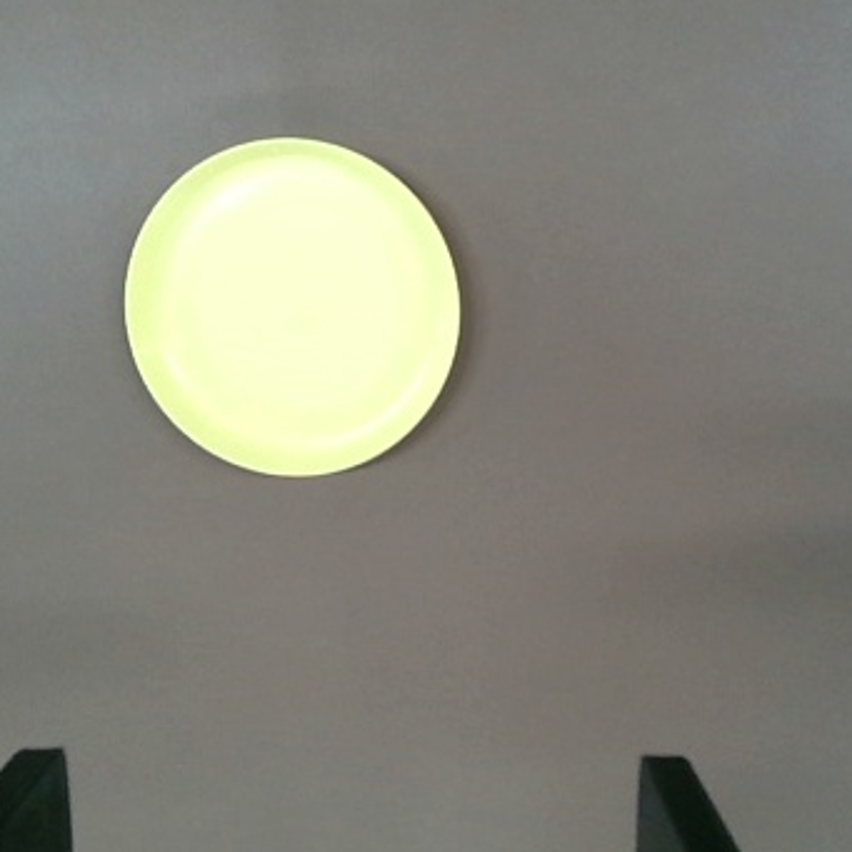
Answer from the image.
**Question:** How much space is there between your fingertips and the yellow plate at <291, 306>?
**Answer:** 16.1 in

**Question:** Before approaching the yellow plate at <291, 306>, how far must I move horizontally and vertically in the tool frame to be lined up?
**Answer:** 2.5 in to the left, 3.3 in up

